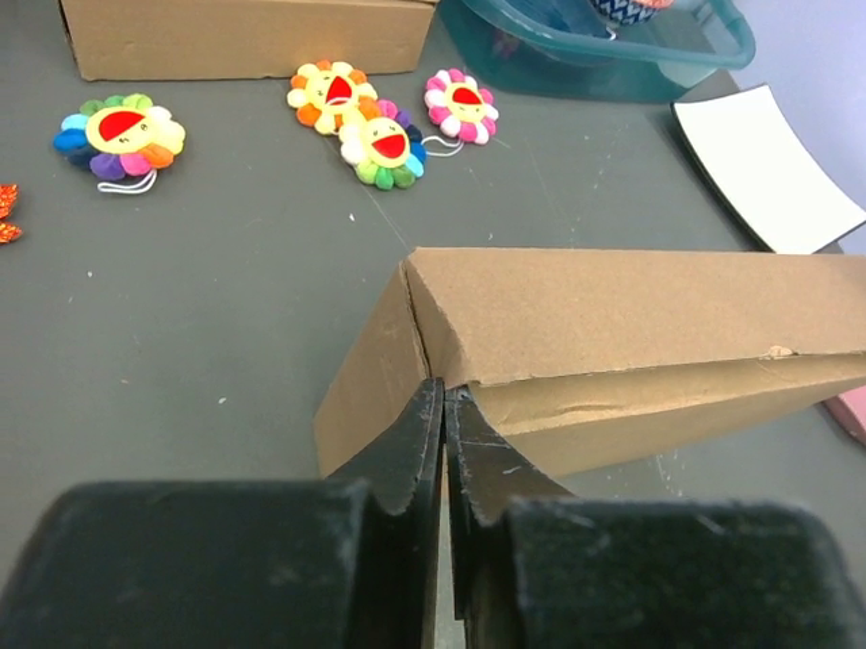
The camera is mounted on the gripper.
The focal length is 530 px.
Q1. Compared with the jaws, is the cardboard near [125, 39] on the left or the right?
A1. left

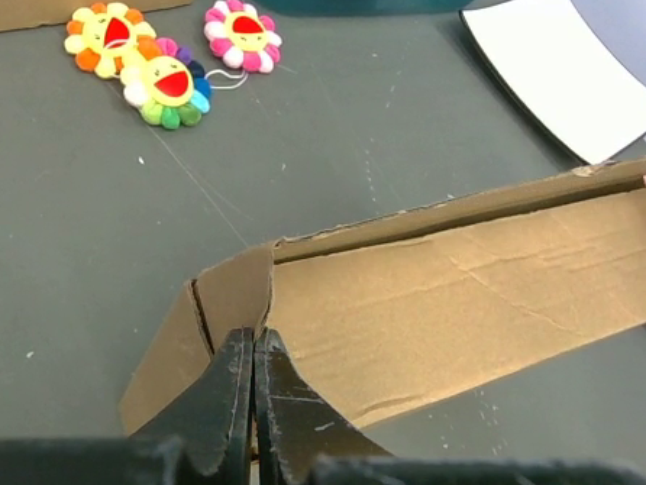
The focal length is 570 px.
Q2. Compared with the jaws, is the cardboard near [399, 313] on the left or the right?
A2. right

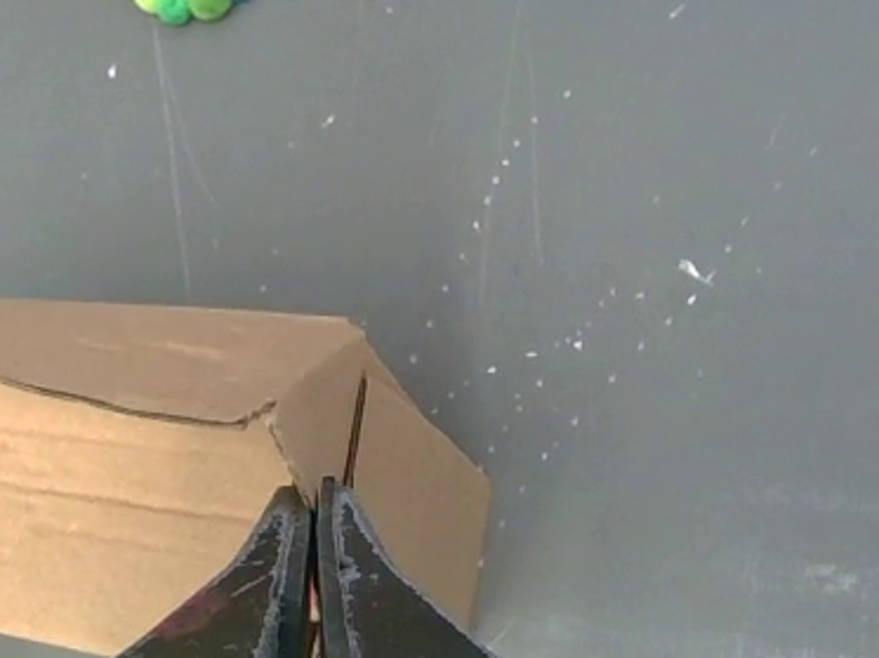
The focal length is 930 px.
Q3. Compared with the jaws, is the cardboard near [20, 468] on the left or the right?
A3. left

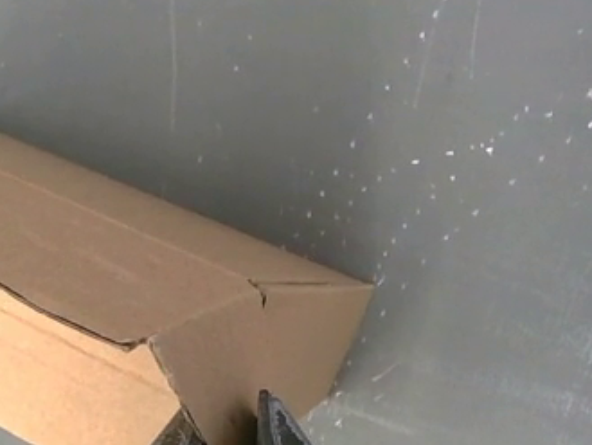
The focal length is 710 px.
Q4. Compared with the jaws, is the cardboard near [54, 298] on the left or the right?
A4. left

